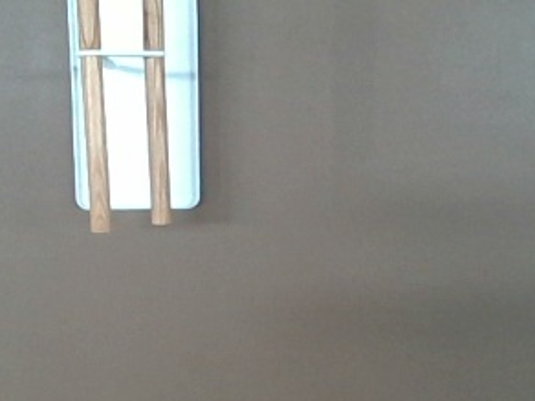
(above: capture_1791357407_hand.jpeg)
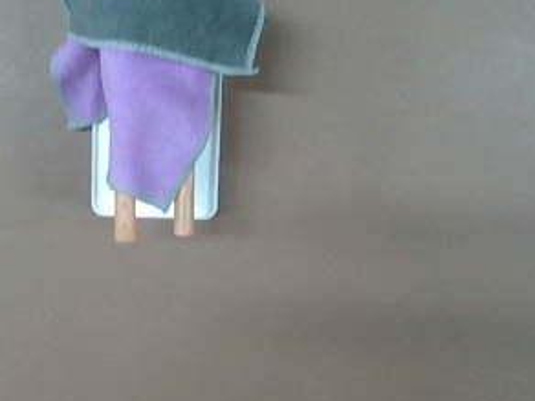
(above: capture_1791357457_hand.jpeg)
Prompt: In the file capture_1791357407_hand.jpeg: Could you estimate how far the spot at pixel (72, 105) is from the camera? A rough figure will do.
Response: 593 millimeters.

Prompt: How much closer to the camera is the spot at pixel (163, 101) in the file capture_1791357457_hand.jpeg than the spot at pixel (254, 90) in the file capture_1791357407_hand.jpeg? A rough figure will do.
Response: 131 millimeters.

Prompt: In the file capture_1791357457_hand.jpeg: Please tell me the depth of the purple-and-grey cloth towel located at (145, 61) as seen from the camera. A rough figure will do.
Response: 463 millimeters.

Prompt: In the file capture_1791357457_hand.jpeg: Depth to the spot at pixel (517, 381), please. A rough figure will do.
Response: 643 millimeters.

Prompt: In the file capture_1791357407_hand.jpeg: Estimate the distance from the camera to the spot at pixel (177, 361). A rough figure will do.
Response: 623 millimeters.

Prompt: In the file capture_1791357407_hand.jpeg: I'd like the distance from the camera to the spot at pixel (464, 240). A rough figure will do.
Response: 626 millimeters.

